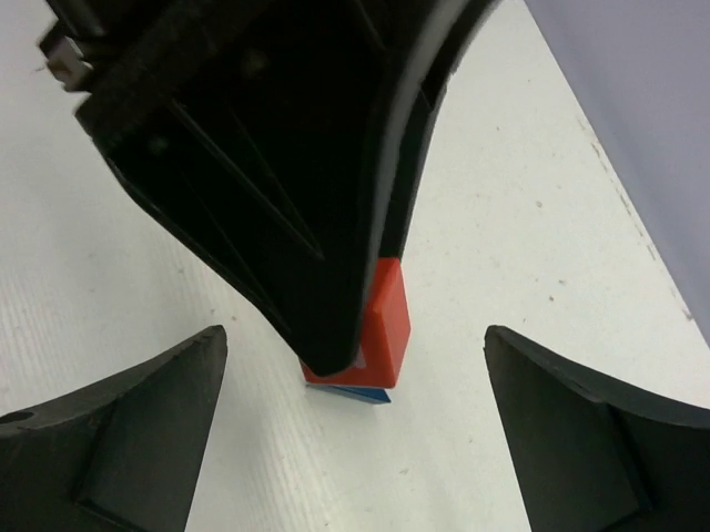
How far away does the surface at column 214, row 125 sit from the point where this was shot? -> 9.2 cm
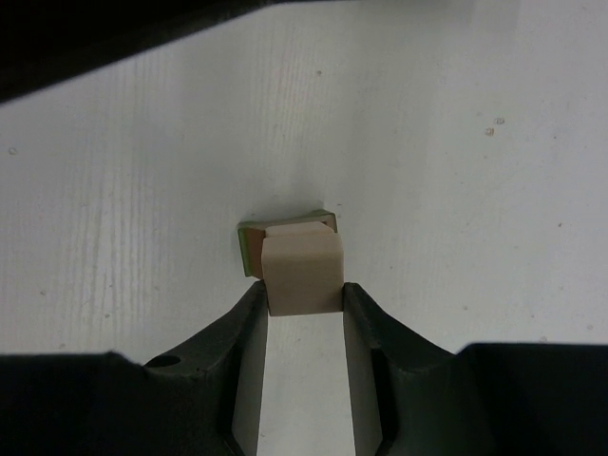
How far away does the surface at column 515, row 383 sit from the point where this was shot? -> 3.3 cm
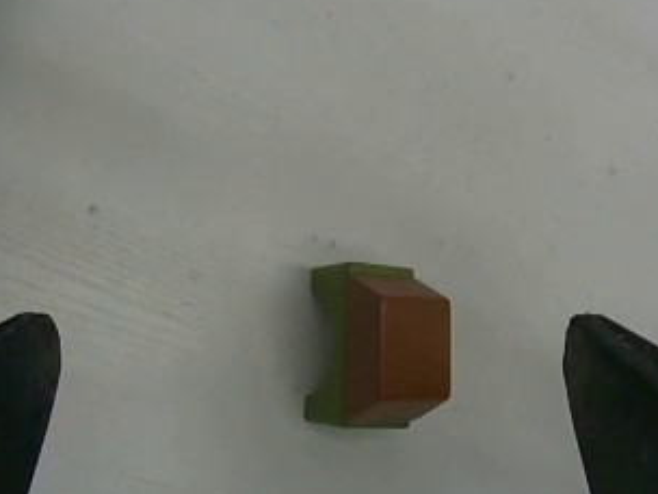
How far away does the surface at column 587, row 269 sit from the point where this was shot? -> 40.4 cm
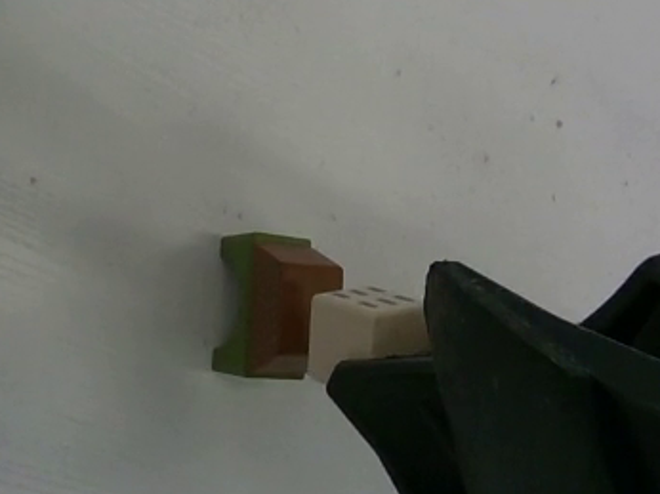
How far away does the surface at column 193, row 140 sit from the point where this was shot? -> 32.7 cm
